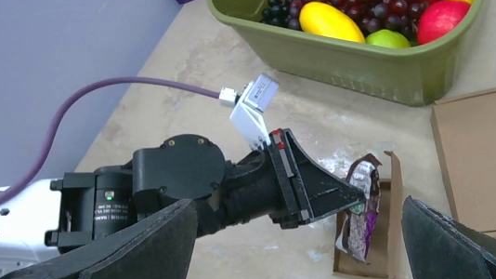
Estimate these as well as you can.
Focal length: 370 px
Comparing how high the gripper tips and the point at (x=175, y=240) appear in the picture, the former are higher.
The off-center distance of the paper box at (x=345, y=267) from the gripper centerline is 0.06 m right.
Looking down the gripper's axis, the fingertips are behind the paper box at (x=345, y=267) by 0.13 m.
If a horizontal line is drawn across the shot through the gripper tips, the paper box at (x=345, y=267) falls below it.
